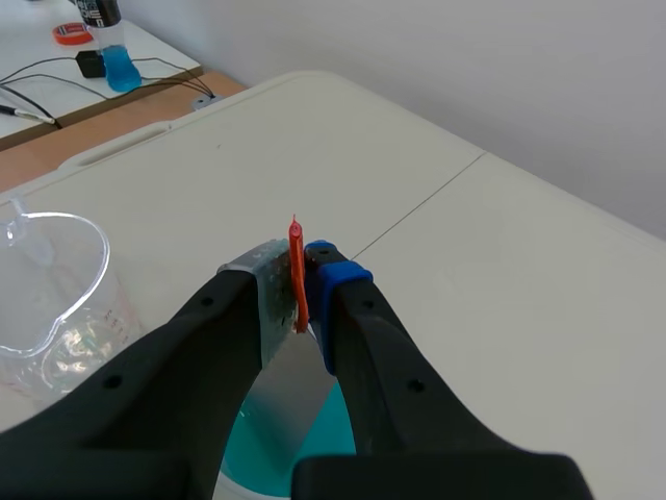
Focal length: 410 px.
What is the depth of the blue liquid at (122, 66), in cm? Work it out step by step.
True size ~ 5.6 cm
Edges: (106, 72), (132, 64)
Size in pixels = sqrt((132 - 106)**2 + (72 - 64)**2) = 27 px
Depth = focal length * true size / size in pixels = 410 * 5.6 / 27 = 85.0 cm
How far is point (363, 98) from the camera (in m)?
0.499
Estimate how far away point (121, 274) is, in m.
0.318
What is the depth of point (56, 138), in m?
0.766
